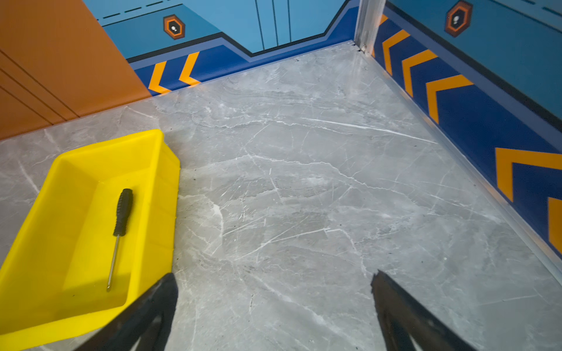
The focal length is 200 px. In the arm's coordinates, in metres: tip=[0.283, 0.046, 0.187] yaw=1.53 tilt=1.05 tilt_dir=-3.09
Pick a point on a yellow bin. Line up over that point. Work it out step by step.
Yellow bin: pixel (57, 304)
Going straight down, the gripper lands at: (295, 296)
Gap right in the picture ≈ -0.326 m
Gap up in the picture ≈ -0.005 m
Picture right, in the arm's axes = (cos(yaw), sin(yaw)) = (cos(1.53), sin(1.53)) = (0.041, 0.999)
Picture up, in the arm's axes = (-sin(yaw), cos(yaw)) = (-0.999, 0.041)
Move = gap right × picture right + gap up × picture up = -0.326 × (0.041, 0.999) + (-0.005) × (-0.999, 0.041) = (-0.008, -0.326) m
Goal = tip + move = (0.283, 0.046) + (-0.008, -0.326) = (0.275, -0.280) m
Length of the move = √((-0.008)² + (-0.326)²) = 0.326 m
Lined up before the move (within 0.02 m)? 0.326 ≥ 0.02, so no
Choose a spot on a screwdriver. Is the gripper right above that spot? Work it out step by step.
Screwdriver: pixel (126, 198)
Going straight down, the gripper lands at: (295, 296)
Gap right in the picture ≈ -0.272 m
Gap up in the picture ≈ 0.133 m
Picture right, in the arm's axes = (cos(yaw), sin(yaw)) = (cos(1.53), sin(1.53)) = (0.041, 0.999)
Picture up, in the arm's axes = (-sin(yaw), cos(yaw)) = (-0.999, 0.041)
Move = gap right × picture right + gap up × picture up = -0.272 × (0.041, 0.999) + 0.133 × (-0.999, 0.041) = (-0.144, -0.266) m
Goal = tip + move = (0.283, 0.046) + (-0.144, -0.266) = (0.139, -0.220) m
Length of the move = √((-0.144)² + (-0.266)²) = 0.302 m
Lined up (within 0.02 m)? 0.302 ≥ 0.02, so no
